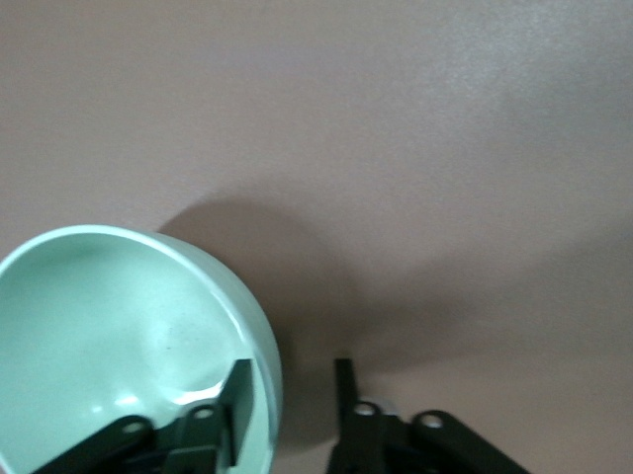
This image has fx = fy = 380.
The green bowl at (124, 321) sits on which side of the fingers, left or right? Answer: left
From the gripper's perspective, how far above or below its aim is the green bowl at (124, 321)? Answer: 20 millimeters up
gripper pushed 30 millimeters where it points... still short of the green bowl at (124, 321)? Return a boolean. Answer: false
